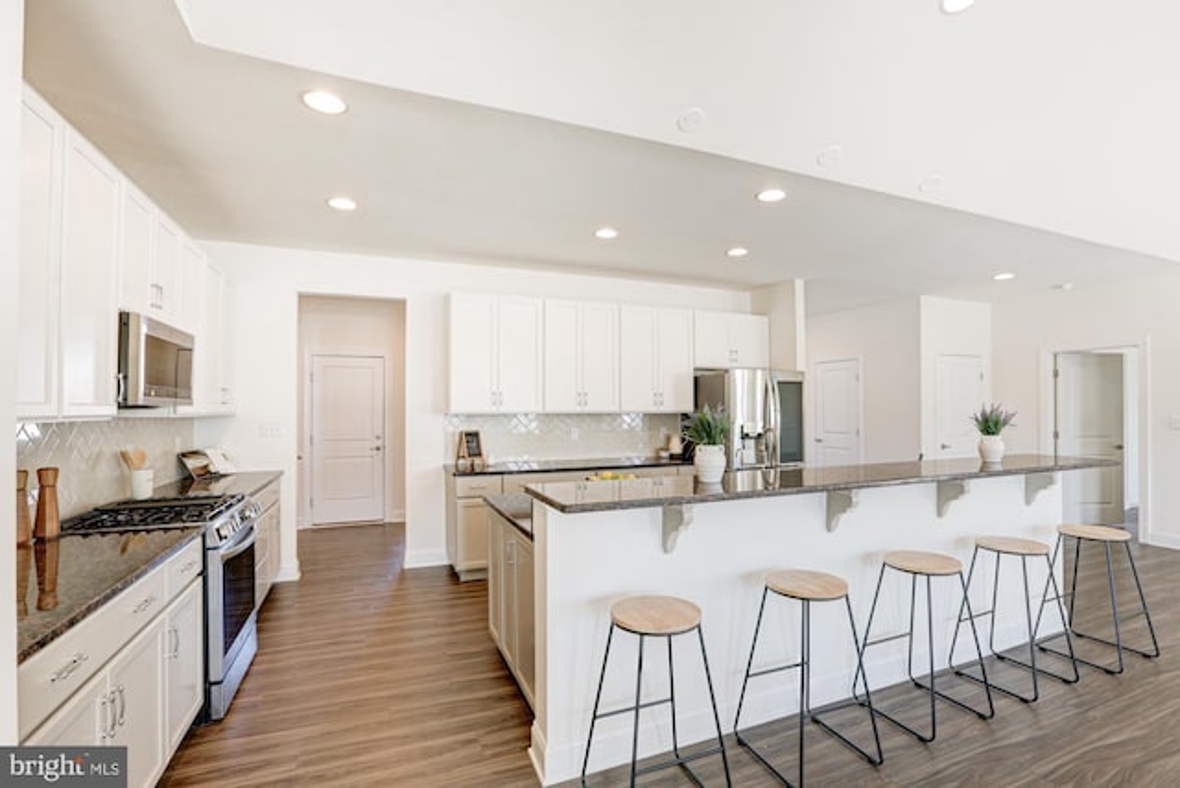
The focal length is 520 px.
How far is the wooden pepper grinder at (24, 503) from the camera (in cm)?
193.4
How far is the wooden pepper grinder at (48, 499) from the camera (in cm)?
202.1
